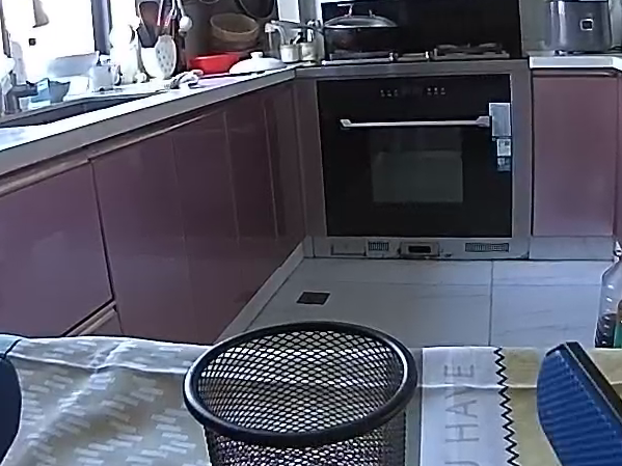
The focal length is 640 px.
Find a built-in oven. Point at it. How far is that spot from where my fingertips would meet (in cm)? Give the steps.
Where the fingertips would meet: pixel (279, 355), depth ≈ 12.9 cm
Built-in oven: pixel (424, 175), depth ≈ 243.0 cm
Forward = object depth − fingertip depth = 243.0 − 12.9 = 230.1 cm
Right of the fingertips ≈ 57.8 cm
Down from the fingertips ≈ -5.1 cm
Distance = √(forward² + right² + down²) = √(230.1² + 57.8² + (-5.1)²) = 237.3 cm
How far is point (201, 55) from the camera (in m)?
2.747
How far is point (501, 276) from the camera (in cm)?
225.4
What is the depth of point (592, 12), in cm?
222.8
